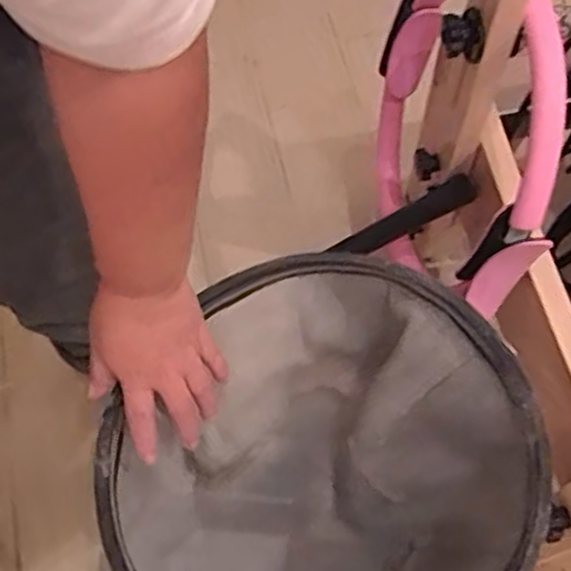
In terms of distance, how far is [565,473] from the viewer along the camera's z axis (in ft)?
2.19

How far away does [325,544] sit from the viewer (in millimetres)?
711

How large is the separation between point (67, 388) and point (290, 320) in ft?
1.70

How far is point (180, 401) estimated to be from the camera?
522 millimetres

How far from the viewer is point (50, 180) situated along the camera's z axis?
58.4cm

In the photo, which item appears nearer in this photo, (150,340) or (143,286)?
(143,286)

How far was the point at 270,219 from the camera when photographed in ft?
3.62

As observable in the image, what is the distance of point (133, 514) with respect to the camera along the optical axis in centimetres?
56.4

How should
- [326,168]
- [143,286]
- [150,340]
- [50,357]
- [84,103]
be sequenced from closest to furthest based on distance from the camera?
1. [84,103]
2. [143,286]
3. [150,340]
4. [50,357]
5. [326,168]

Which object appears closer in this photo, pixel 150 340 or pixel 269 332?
pixel 150 340

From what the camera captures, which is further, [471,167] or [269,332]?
[471,167]

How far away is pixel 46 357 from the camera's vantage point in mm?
1032

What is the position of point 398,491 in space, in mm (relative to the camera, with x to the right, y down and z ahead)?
(100, 183, 636)

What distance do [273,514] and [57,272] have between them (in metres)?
0.32

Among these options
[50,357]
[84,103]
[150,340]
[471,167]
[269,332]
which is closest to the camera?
[84,103]

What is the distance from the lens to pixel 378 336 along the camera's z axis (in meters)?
0.65

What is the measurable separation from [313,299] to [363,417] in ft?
0.39

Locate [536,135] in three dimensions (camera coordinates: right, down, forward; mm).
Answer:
(217, -129, 629)

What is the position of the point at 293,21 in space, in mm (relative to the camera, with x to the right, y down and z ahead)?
(14, -464, 1302)

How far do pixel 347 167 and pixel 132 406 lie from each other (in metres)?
0.75

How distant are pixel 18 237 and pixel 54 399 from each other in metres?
0.45

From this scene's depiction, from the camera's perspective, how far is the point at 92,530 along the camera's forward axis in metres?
0.93

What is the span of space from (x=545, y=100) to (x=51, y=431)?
29.35 inches
